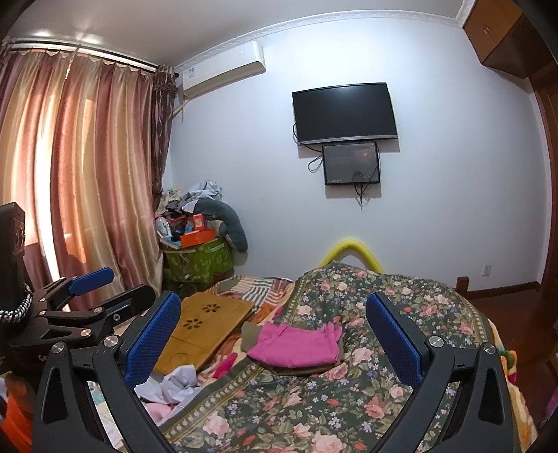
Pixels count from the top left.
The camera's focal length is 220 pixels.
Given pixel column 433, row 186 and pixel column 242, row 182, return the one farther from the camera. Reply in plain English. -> Looks like pixel column 242, row 182.
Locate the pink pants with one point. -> column 296, row 344
